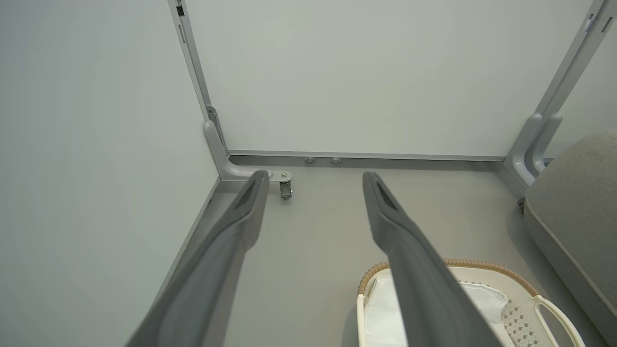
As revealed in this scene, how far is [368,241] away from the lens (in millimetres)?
606

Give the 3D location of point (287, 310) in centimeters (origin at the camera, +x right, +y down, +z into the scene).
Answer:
(-4.7, 30.4, 48.4)

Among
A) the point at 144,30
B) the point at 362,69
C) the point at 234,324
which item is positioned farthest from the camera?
the point at 362,69

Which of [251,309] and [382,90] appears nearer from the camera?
[251,309]

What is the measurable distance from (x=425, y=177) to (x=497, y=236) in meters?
0.258

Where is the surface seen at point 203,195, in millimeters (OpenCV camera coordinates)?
(-269, 79, 591)

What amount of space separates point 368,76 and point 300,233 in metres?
0.455

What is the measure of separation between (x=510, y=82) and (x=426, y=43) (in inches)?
10.55

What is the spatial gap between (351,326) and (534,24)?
79.8 centimetres

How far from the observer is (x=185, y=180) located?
0.513 metres

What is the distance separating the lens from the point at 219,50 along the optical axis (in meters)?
0.591

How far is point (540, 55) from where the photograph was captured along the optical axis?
568mm

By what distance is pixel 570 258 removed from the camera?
0.436 meters

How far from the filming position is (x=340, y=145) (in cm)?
76.0

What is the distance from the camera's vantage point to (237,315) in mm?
478

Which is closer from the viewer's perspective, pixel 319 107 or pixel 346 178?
pixel 319 107

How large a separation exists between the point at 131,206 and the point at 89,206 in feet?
0.241

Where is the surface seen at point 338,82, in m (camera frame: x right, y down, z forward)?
(0.077, -0.223, 0.633)

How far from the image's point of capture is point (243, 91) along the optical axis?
0.658 metres

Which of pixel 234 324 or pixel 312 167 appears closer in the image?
pixel 234 324

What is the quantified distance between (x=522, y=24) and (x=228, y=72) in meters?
0.732

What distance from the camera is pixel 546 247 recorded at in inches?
19.81

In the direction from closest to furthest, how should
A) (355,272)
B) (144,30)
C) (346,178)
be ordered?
(144,30) < (355,272) < (346,178)
